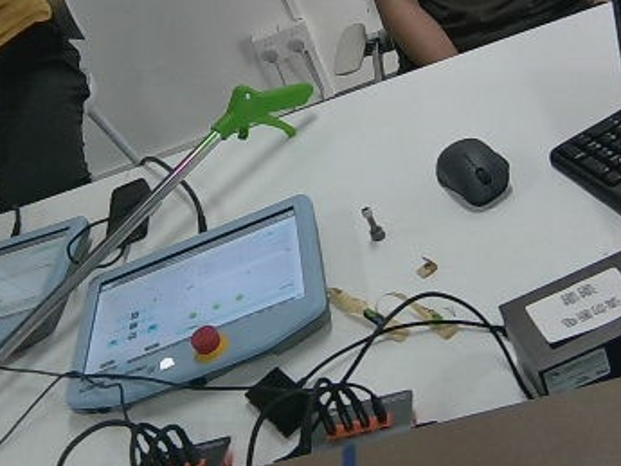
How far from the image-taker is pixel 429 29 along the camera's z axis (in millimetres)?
1403

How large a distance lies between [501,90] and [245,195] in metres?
0.36

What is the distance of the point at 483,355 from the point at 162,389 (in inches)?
12.62

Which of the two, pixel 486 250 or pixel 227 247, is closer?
pixel 486 250

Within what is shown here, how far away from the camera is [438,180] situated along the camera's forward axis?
96.8 centimetres

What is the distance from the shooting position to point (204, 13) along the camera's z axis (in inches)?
95.21

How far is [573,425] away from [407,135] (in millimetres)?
574

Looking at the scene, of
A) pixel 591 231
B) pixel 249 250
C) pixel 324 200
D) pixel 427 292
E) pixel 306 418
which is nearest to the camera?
pixel 306 418

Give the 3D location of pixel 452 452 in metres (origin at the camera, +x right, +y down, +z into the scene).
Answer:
(0.095, 0.145, 0.566)

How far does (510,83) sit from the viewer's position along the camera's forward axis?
41.64 inches

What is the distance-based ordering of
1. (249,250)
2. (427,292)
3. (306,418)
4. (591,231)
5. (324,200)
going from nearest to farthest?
(306,418) → (427,292) → (591,231) → (249,250) → (324,200)

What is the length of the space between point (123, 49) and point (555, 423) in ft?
7.14

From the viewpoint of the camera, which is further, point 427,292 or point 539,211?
point 539,211

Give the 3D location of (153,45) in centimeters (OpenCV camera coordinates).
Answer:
(-47.3, -56.6, 248.1)

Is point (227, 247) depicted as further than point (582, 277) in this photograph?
Yes

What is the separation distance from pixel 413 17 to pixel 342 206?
0.55 metres

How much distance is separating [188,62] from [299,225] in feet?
5.54

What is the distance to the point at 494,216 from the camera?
88.5 cm

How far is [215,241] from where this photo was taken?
1.00 metres

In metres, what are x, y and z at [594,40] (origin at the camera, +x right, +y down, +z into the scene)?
(0.366, -0.248, 1.054)

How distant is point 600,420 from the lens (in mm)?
540

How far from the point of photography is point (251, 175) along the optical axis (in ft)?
3.74

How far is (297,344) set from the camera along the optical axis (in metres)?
0.85
